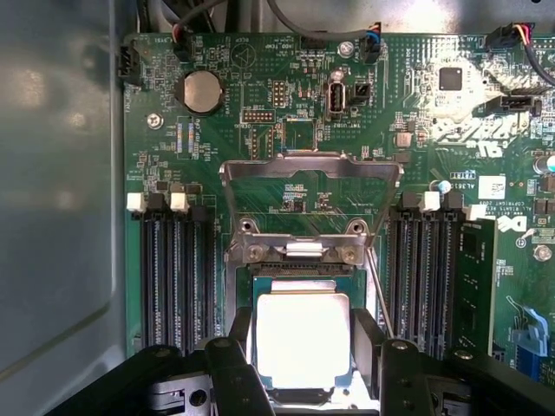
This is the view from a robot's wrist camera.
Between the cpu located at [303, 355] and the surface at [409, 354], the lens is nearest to the surface at [409, 354].
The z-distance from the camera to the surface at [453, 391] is 9.1cm.
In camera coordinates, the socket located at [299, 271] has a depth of 16.3cm.
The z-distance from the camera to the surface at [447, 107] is 16.8cm.
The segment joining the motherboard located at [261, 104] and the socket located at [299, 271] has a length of 8.5cm.
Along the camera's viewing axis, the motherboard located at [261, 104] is 17.1cm out.
